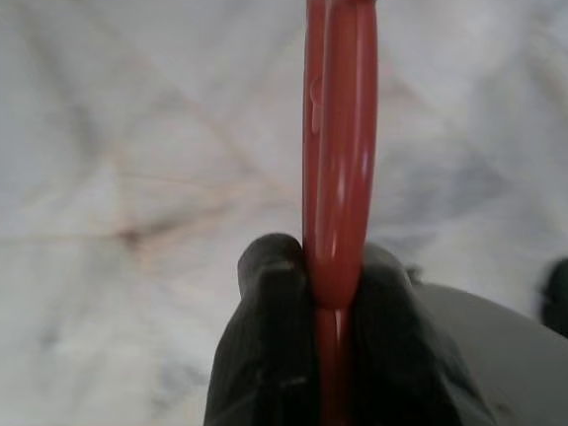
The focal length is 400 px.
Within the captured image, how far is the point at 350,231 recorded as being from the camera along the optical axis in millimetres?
65

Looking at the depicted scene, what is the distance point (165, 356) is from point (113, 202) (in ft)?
0.892

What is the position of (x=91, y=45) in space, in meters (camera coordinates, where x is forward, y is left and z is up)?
(0.787, 0.382, 0.333)

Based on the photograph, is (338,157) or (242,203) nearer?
(338,157)

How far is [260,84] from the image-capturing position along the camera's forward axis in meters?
0.648

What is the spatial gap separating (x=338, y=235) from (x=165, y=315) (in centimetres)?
61.8

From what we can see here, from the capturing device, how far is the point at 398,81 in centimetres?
63.1

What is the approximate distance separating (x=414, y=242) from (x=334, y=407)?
23.05 inches

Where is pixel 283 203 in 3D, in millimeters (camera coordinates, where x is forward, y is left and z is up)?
(624, 1, 15)

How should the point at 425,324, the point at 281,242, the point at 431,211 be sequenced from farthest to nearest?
the point at 431,211 → the point at 281,242 → the point at 425,324

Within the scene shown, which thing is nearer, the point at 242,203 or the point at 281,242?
the point at 281,242

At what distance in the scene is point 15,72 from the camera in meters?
0.803

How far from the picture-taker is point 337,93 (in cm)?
6.3

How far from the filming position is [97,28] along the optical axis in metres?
0.788

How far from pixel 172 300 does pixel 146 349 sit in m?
0.091

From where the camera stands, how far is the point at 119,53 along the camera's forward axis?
772 millimetres

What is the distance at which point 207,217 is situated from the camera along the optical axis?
63.0 centimetres
